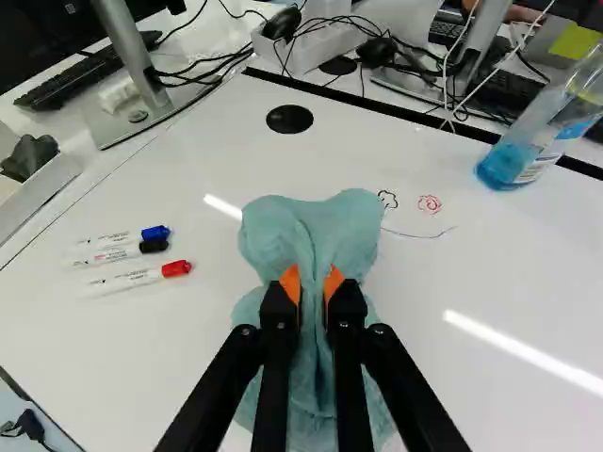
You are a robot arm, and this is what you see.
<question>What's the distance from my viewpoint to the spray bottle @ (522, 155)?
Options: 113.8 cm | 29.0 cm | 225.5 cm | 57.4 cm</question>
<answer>29.0 cm</answer>
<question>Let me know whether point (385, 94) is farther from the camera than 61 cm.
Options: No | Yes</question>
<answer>No</answer>
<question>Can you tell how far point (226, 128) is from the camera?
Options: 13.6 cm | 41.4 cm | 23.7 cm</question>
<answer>41.4 cm</answer>
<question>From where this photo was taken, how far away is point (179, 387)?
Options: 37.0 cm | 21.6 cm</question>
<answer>21.6 cm</answer>
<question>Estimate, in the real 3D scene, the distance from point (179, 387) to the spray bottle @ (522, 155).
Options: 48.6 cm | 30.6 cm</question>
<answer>48.6 cm</answer>
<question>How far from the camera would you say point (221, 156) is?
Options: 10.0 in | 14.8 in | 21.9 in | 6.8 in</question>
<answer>14.8 in</answer>
